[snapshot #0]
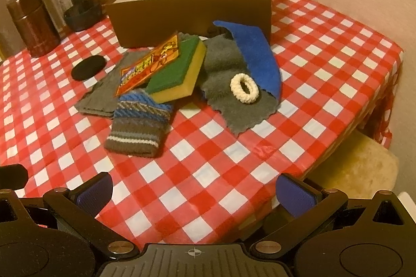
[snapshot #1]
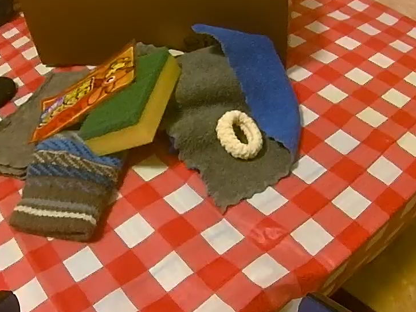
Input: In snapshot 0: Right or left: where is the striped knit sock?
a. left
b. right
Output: a. left
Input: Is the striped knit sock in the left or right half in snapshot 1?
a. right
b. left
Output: b. left
